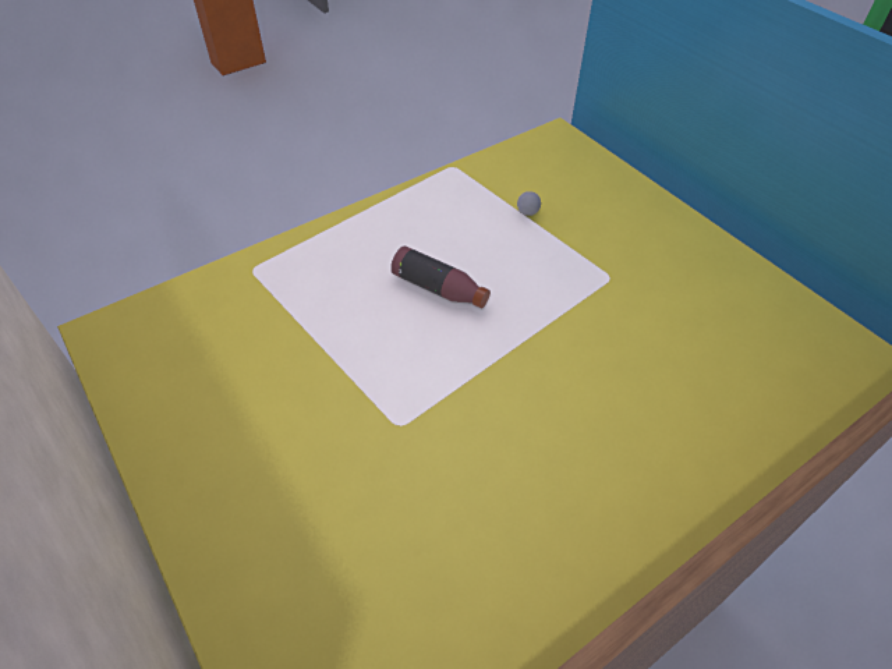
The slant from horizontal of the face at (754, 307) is 0°.
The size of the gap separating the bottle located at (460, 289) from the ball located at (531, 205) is 188 mm.
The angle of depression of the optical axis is 50°.
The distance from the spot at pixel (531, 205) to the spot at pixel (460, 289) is 232 mm.
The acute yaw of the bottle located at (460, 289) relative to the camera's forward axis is 58°.
